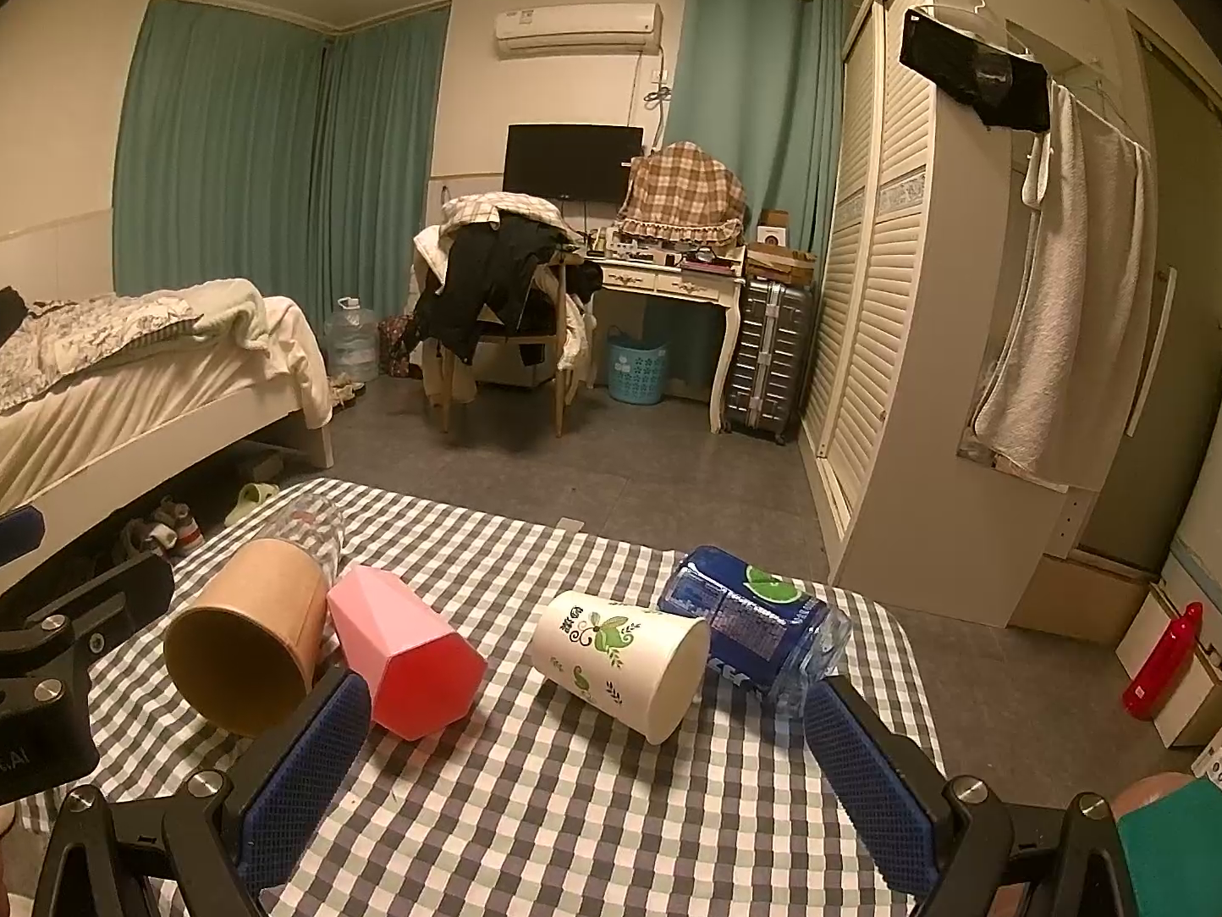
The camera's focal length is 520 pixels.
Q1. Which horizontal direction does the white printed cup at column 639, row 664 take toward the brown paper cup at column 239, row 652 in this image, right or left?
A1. left

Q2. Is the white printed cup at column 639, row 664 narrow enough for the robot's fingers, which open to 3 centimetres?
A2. Nope.

